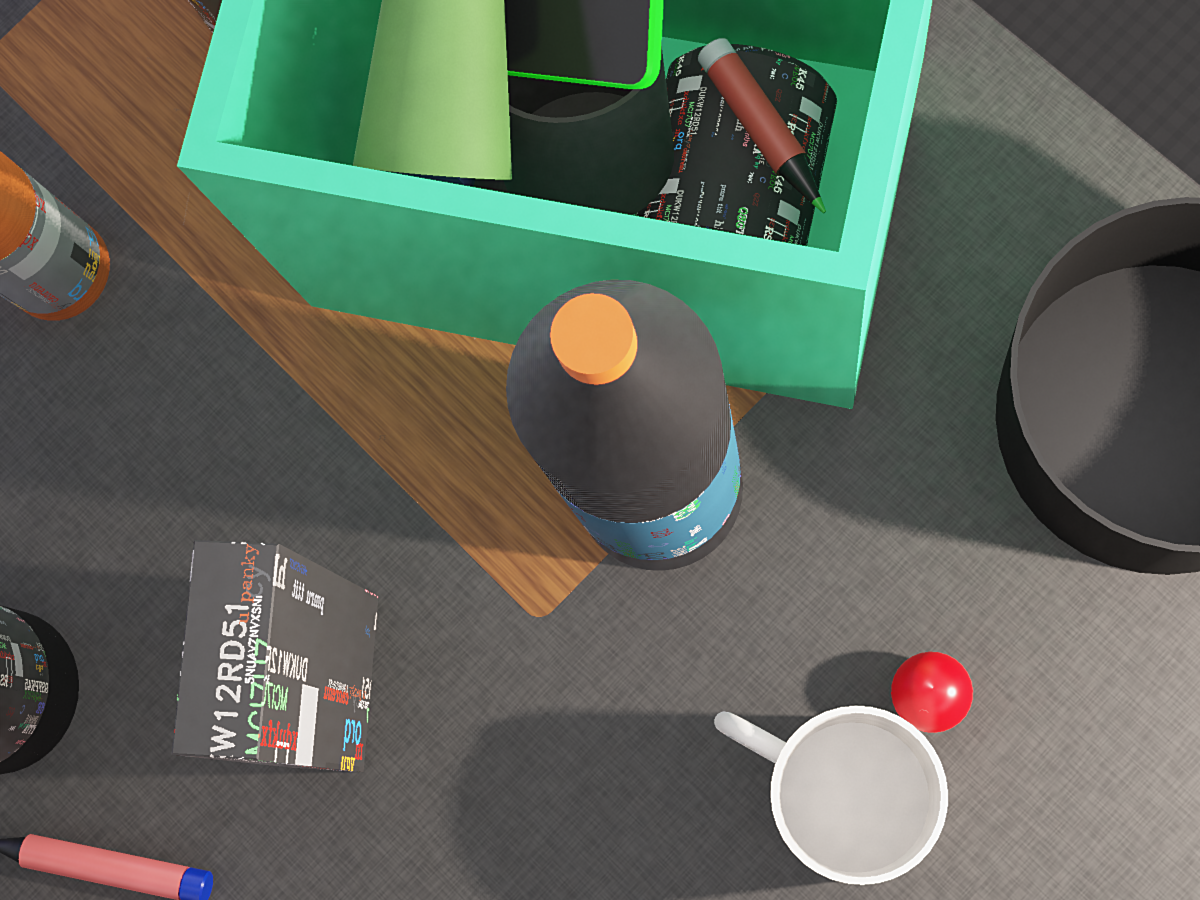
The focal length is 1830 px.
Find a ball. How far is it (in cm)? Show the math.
Position in the image: (932, 692)
Edge pixels: (903, 663), (960, 720)
Size in pixels = sqrt((960 - 903)^2 + (720 - 663)^2) = 81 px
True size: about 3.9 cm
Depth = focal length * true size / size in pixels = 1830 * 3.9 / 81 = 88.1 cm
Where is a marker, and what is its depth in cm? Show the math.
Position in the image: (759, 118)
Edge pixels: (708, 44), (824, 212)
Size in pixels = sqrt((824 - 708)^2 + (212 - 44)^2) = 204 px
True size: about 10.2 cm
Depth = focal length * true size / size in pixels = 1830 * 10.2 / 204 = 91.5 cm
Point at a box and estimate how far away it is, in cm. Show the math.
Position in the image: (274, 660)
Edge pixels: (267, 764), (289, 549)
Size in pixels = sqrt((289 - 267)^2 + (764 - 549)^2) = 216 px
True size: about 9.3 cm
Depth = focal length * true size / size in pixels = 1830 * 9.3 / 216 = 78.8 cm
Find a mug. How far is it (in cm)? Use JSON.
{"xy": [852, 791], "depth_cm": 91.6}
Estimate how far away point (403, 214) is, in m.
0.785
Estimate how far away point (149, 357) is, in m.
1.008
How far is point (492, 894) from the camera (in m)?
0.930
